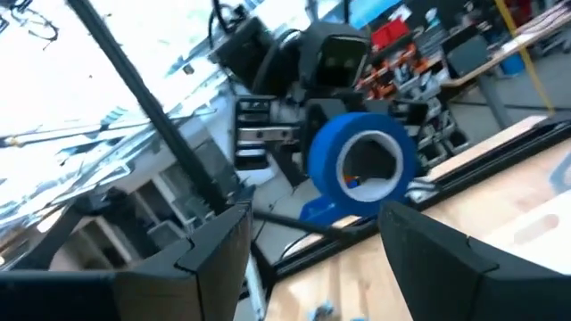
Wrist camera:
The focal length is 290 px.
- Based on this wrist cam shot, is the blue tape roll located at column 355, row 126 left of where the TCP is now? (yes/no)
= No.
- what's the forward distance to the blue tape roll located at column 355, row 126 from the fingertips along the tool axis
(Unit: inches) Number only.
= 2.5
